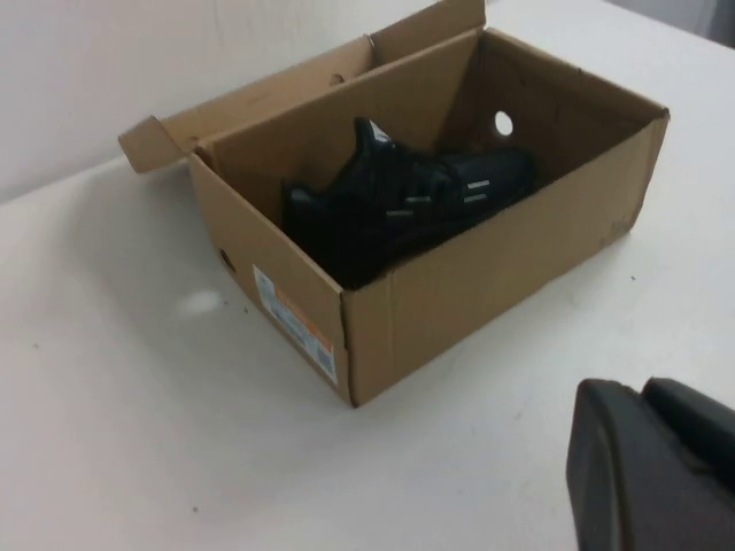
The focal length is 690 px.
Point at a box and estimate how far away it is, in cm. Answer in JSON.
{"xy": [484, 288], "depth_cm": 50.7}
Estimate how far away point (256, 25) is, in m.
0.800
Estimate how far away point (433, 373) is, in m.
0.522
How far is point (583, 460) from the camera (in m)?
0.099
